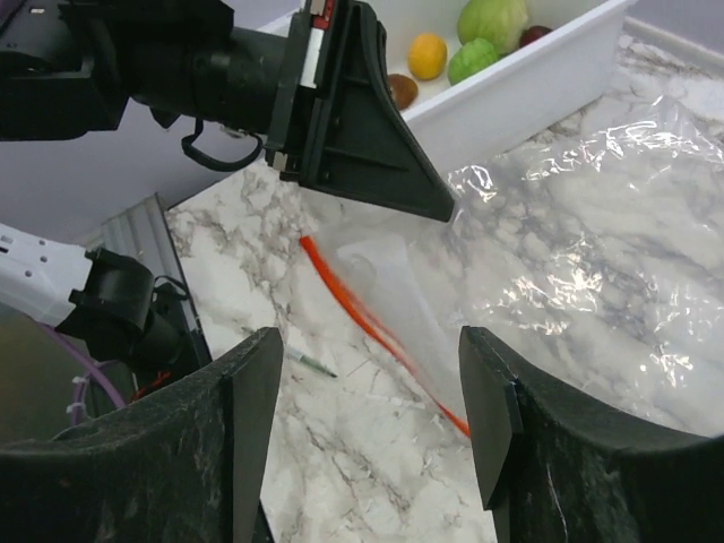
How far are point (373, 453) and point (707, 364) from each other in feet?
0.988

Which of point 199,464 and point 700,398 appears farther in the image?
point 700,398

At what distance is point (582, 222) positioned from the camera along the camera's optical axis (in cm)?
51.7

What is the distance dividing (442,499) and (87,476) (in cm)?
39.9

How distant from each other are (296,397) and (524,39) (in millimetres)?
563

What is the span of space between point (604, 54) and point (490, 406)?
1.855 feet

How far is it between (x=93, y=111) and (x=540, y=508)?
294mm

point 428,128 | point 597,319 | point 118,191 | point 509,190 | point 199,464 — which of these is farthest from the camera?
point 118,191

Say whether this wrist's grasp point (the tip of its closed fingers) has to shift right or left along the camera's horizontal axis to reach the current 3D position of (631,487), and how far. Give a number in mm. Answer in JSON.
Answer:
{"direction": "right", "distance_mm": 24}

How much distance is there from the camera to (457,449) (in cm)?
42.3

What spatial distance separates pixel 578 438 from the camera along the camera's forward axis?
0.208 ft

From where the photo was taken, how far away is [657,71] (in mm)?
612

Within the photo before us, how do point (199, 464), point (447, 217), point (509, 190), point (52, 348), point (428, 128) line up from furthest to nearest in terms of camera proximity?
point (52, 348)
point (509, 190)
point (428, 128)
point (447, 217)
point (199, 464)

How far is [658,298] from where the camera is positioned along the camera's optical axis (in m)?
0.444

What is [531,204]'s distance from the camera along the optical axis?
55.0 cm

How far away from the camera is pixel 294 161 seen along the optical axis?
264mm

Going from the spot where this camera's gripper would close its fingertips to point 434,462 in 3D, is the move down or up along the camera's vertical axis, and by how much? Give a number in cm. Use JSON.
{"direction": "down", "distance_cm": 14.7}

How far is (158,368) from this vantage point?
0.547 meters

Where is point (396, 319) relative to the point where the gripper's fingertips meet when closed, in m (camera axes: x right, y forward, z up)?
(0.034, 0.368, -0.031)

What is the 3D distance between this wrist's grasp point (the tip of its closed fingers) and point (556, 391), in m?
0.068

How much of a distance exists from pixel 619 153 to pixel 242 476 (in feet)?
1.916

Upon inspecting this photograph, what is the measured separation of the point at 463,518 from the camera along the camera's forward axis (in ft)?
1.284

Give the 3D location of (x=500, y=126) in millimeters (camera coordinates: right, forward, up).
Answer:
(159, 551, 166)

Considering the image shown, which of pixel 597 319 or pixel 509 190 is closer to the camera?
pixel 597 319

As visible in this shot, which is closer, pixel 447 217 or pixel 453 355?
pixel 447 217

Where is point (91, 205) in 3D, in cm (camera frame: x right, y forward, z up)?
(-39.3, 73.6, 9.6)

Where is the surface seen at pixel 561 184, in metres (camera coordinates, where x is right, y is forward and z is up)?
(0.231, 0.553, 0.100)
